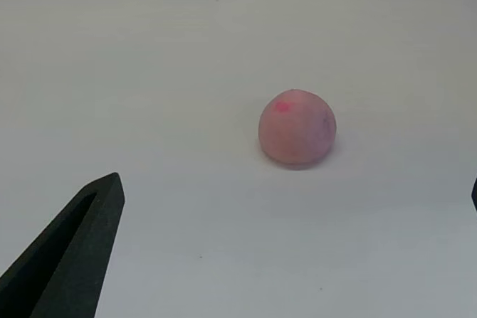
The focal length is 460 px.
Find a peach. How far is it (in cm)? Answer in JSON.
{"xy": [297, 129], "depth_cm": 34.7}
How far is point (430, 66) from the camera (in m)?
0.469
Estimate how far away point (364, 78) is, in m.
0.455
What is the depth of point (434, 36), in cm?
51.6
